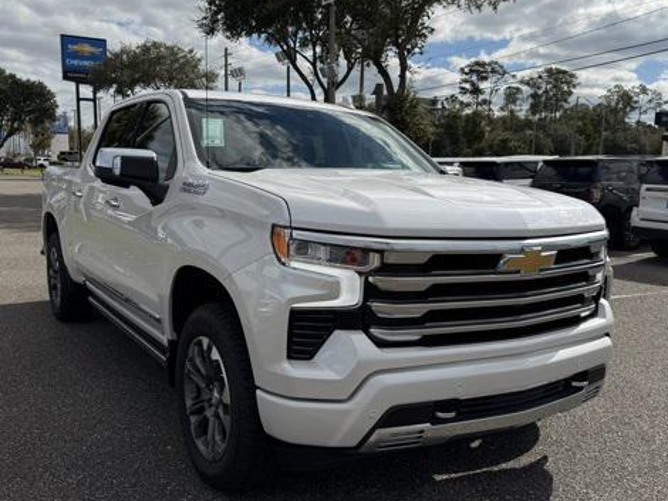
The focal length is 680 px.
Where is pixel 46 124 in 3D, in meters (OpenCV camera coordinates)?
(-32.17, -14.10, 77.40)

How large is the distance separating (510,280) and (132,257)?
228cm

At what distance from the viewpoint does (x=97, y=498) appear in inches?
119

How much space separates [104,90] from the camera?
162 feet

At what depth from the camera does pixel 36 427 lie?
380 centimetres

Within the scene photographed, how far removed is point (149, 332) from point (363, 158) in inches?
64.8

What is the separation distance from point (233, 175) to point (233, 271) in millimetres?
680

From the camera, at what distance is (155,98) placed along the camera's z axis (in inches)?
172

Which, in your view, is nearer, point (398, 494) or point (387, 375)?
point (387, 375)

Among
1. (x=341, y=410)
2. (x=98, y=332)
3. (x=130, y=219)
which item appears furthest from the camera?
(x=98, y=332)

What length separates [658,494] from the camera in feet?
10.2

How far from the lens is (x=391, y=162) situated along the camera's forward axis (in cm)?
433

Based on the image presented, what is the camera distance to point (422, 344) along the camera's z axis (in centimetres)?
256

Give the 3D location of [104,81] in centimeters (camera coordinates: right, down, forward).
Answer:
(-1571, -1156, 4740)

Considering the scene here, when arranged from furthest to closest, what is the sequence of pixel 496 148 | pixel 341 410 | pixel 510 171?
pixel 496 148 > pixel 510 171 > pixel 341 410

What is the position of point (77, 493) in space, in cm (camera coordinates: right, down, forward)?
(-116, 110, 307)

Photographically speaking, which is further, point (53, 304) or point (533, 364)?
point (53, 304)

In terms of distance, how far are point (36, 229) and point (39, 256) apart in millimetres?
4382

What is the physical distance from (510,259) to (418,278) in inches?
17.0

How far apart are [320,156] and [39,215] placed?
1626 cm

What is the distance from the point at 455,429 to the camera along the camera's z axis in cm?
256

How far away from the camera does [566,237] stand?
292cm

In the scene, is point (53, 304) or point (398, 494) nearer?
point (398, 494)
